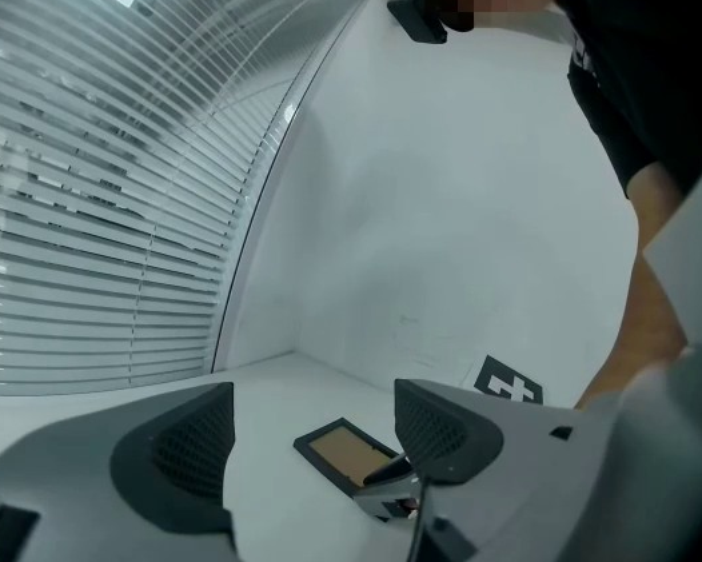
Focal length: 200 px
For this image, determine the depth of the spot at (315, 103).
The spot at (315, 103) has a depth from the camera of 417mm.
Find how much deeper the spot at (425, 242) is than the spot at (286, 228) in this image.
Subtracting the depth of the spot at (286, 228) from that of the spot at (425, 242) gives 108mm.
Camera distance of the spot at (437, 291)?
The range from the camera to the spot at (437, 291) is 532mm.
